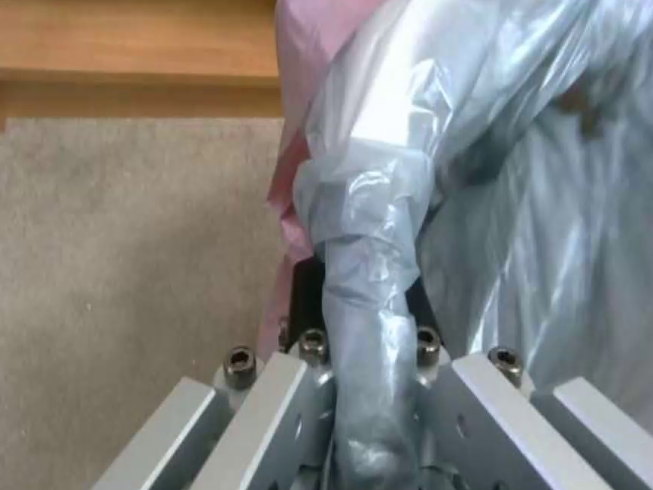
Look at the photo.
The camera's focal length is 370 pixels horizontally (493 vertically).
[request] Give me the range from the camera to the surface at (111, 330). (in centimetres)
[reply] 36.0 cm.
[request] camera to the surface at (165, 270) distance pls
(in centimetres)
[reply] 39.1 cm.
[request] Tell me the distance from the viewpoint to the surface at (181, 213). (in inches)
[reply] 16.4 in.
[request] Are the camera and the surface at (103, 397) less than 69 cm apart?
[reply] Yes.
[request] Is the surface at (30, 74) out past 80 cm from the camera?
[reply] No.
